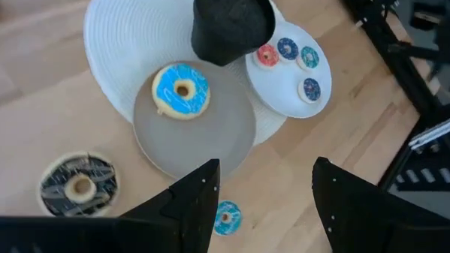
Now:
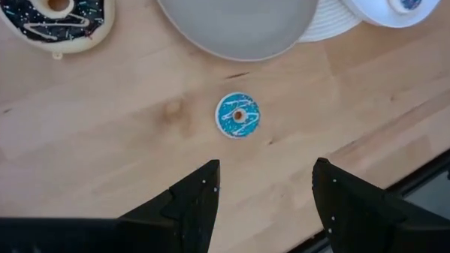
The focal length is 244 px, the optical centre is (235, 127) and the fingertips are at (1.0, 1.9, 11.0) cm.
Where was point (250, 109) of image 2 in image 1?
[233, 211]
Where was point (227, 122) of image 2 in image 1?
[220, 227]
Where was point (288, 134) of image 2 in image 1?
[263, 215]
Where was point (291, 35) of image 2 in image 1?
[247, 144]
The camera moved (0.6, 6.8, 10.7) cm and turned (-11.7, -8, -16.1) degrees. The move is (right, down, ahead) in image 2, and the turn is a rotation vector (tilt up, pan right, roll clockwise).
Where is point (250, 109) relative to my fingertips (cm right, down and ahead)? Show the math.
In image 1: (233, 211)
Lens distortion: small
With the camera's turn undone = (233, 211) rotated by (11.7, 8, 16.1) degrees = (251, 160)
Parallax in y = 160 - 109 = 51 px
Pixels from centre = 160 - 127 = 33 px
Depth = (focal length * move down - pixels from centre * move ahead) / parallax = (244 * 6.8 - 33 * 10.7) / 51 = (1659.2 - 353.1) / 51 = 1306.1 / 51 = 25.6 cm
Right of the camera = (x - centre x) * depth / focal length = (250 - 235) * 25.6 / 244 = 1.6 cm
Down from the camera = (y - centre y) * depth / focal length = (109 - 127) * 25.6 / 244 = -1.9 cm
From the fingertips = (right, down, depth) - fingertips = (1.6, -1.9, 25.6) - (1.0, 1.9, 11.0) = (0.6, -3.8, 14.6) cm
If I closed now, would that point be between the fingertips? no
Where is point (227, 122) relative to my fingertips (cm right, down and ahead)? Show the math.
In image 1: (220, 227)
Lens distortion: small
With the camera's turn undone = (220, 227) rotated by (11.7, 8, 16.1) degrees = (235, 170)
Parallax in y = 170 - 122 = 48 px
Pixels from centre = 170 - 127 = 43 px
Depth = (focal length * move down - pixels from centre * move ahead) / parallax = (244 * 6.8 - 43 * 10.7) / 48 = (1659.2 - 460.1) / 48 = 1199.1 / 48 = 25.0 cm
Right of the camera = (x - centre x) * depth / focal length = (227 - 235) * 25.0 / 244 = -0.8 cm
Down from the camera = (y - centre y) * depth / focal length = (122 - 127) * 25.0 / 244 = -0.5 cm
From the fingertips = (right, down, depth) - fingertips = (-0.8, -0.5, 25.0) - (1.0, 1.9, 11.0) = (-1.8, -2.4, 14.0) cm
If I closed now, would that point be between the fingertips? no
